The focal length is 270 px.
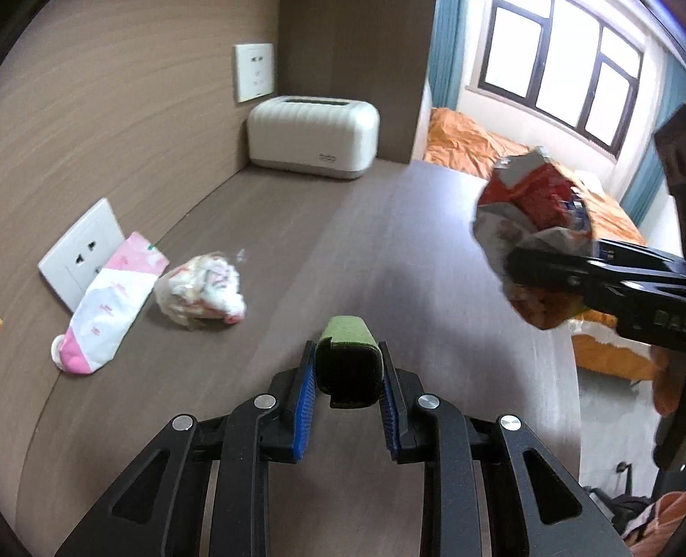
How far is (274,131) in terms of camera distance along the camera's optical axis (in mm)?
314

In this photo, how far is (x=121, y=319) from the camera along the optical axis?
164 millimetres

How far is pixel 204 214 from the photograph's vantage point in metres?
0.28

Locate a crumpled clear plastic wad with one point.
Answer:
[200, 291]

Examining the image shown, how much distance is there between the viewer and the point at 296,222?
277mm

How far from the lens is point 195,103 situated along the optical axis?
8.81 inches

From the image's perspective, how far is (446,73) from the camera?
1.62 meters

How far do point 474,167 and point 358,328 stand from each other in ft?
4.22

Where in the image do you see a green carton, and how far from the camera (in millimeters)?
(348, 366), 97 millimeters

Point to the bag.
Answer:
[533, 229]

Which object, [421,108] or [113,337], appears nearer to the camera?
[113,337]

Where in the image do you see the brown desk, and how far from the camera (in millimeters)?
[298, 256], 243 millimeters

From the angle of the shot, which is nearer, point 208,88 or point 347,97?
point 208,88

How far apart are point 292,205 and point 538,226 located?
0.25 meters

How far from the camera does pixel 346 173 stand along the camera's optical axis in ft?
1.09

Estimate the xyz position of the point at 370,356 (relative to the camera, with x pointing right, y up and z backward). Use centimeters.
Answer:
(1.0, -2.8, -9.5)

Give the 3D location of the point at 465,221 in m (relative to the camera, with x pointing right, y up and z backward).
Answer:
(0.148, 0.071, -0.305)

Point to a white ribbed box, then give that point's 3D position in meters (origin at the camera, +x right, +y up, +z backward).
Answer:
(314, 136), at (-0.036, 0.177, -0.307)

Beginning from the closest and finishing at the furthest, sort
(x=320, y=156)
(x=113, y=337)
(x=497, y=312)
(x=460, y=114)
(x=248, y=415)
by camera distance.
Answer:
(x=248, y=415)
(x=113, y=337)
(x=497, y=312)
(x=320, y=156)
(x=460, y=114)

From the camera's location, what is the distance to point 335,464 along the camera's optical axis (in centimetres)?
13.1

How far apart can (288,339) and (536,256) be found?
16.2 cm

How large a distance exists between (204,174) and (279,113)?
123 millimetres
